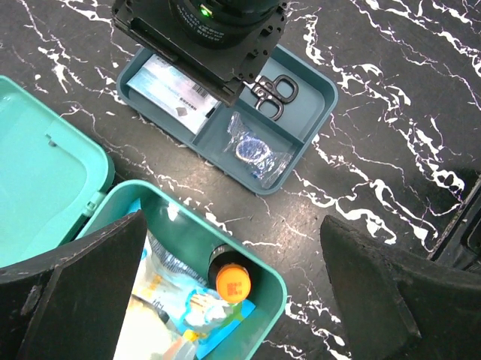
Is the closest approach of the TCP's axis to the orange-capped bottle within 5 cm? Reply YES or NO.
NO.
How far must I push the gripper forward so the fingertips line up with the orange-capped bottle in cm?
Approximately 1.4 cm.
